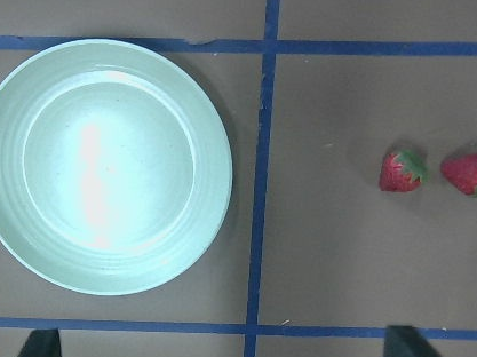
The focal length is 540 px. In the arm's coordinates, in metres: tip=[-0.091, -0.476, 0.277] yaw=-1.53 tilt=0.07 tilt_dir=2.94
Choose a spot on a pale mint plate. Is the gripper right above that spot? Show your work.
Pale mint plate: pixel (103, 160)
Spot straight below the gripper: (211, 165)
Error right in the image ≈ -0.084 m
Error up in the image ≈ 0.003 m
Image right, in the arm's axes = (cos(yaw), sin(yaw)) = (cos(-1.53), sin(-1.53)) = (0.041, -0.999)
Image up, in the arm's axes = (-sin(yaw), cos(yaw)) = (0.999, 0.041)
Move = error right · image right + error up · image up = -0.084 · (0.041, -0.999) + 0.003 · (0.999, 0.041) = (0.000, 0.084) m
Goal = tip + move = (-0.091, -0.476) + (0.000, 0.084) = (-0.091, -0.392) m
Distance to move = √(0.000² + 0.084²) = 0.084 m
Lined up (within 0.02 m)? 0.084 ≥ 0.02, so no
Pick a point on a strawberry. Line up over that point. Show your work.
Strawberry: pixel (404, 168)
Spot straight below the gripper: (211, 165)
Error right in the image ≈ 0.142 m
Error up in the image ≈ -0.002 m
Image right, in the arm's axes = (cos(yaw), sin(yaw)) = (cos(-1.53), sin(-1.53)) = (0.041, -0.999)
Image up, in the arm's axes = (-sin(yaw), cos(yaw)) = (0.999, 0.041)
Move = error right · image right + error up · image up = 0.142 · (0.041, -0.999) + (-0.002) · (0.999, 0.041) = (0.004, -0.142) m
Goal = tip + move = (-0.091, -0.476) + (0.004, -0.142) = (-0.087, -0.618) m
Distance to move = √(0.004² + (-0.142)²) = 0.142 m
Lined up already (within 0.02 m)? 0.142 ≥ 0.02, so no
